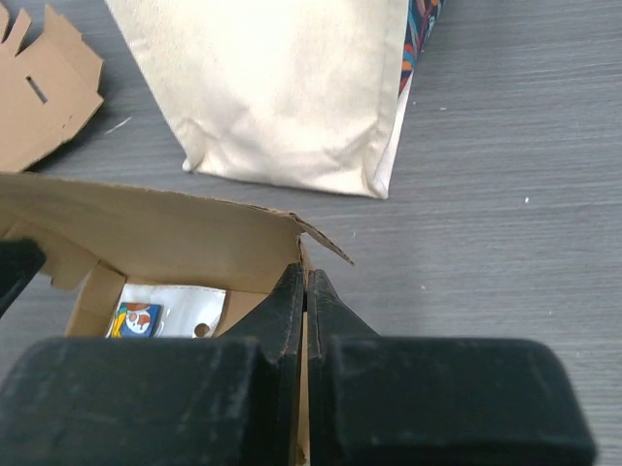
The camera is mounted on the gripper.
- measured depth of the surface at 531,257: 22cm
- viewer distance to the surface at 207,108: 23cm
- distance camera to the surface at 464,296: 22cm
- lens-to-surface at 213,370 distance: 3cm
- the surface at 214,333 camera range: 21cm
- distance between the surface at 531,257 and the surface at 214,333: 19cm
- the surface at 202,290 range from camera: 21cm
